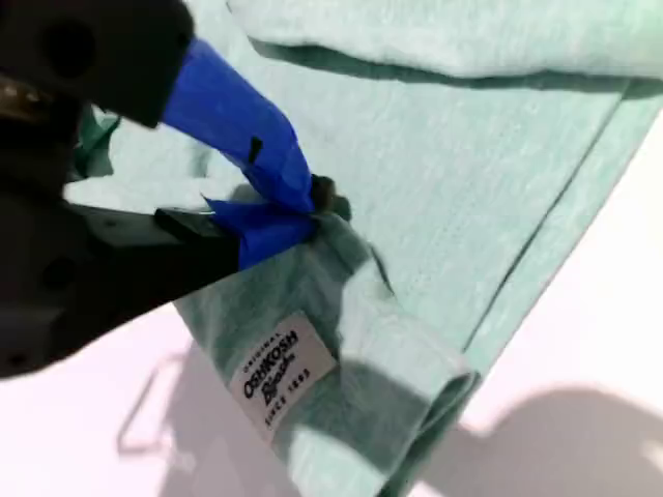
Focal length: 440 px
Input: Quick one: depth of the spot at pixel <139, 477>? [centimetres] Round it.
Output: 15 cm
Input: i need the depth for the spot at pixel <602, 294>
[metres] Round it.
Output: 0.09 m
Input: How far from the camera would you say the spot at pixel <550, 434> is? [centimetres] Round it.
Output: 9 cm
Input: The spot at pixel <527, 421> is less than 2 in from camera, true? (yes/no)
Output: no
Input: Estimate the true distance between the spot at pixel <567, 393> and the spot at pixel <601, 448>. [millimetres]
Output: 11 mm
